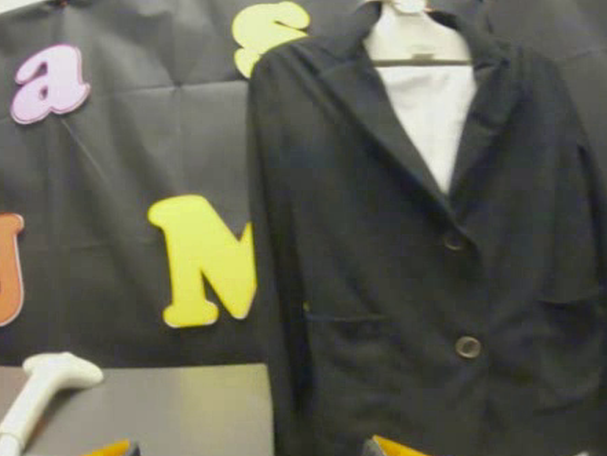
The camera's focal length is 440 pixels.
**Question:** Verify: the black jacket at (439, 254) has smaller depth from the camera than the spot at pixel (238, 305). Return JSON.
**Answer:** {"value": true}

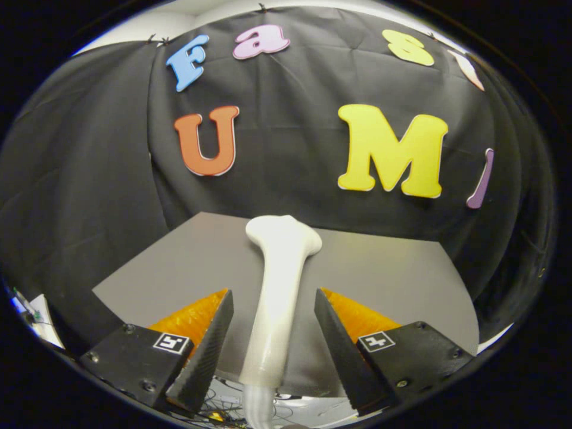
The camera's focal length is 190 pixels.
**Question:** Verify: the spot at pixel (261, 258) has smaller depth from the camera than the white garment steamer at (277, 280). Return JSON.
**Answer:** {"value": false}

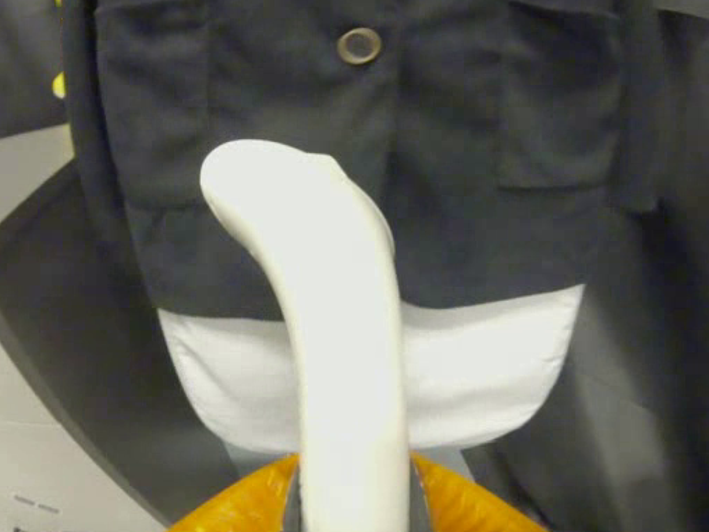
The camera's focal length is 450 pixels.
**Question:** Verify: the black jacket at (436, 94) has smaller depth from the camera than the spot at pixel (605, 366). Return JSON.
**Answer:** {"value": true}

